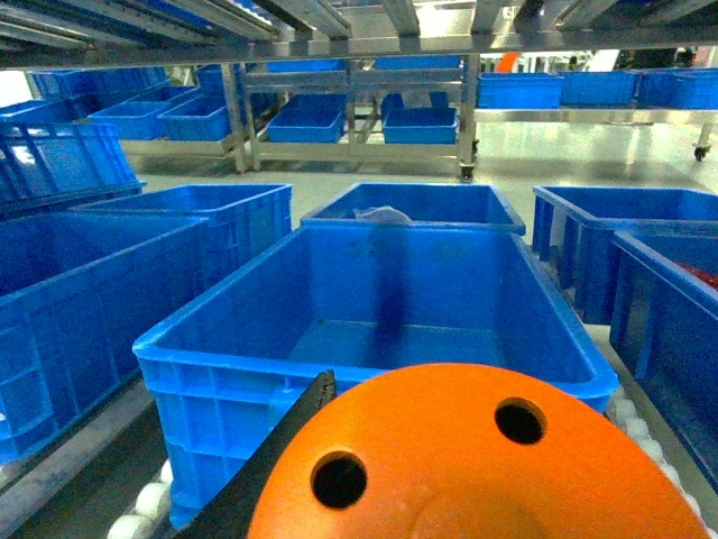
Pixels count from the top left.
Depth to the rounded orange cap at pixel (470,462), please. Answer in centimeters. 6.6 centimeters.
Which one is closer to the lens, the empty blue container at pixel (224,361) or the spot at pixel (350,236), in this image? The empty blue container at pixel (224,361).
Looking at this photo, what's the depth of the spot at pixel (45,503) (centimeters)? 37.2 centimeters.
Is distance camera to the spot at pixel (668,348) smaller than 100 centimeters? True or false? True.
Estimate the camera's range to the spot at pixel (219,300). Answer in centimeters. 41.6 centimeters.
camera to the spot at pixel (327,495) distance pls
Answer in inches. 2.7 inches.
